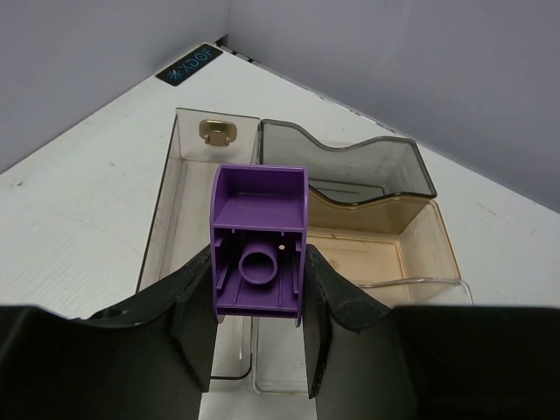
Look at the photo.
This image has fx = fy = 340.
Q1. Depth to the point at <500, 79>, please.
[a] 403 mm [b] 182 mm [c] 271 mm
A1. a

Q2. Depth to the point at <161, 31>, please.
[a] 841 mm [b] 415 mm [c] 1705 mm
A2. b

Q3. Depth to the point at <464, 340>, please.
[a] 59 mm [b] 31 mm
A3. b

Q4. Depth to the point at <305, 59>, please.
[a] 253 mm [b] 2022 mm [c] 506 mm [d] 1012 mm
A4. c

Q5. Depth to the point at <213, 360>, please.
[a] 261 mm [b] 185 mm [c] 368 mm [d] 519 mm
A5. a

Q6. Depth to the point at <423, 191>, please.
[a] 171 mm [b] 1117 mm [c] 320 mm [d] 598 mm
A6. c

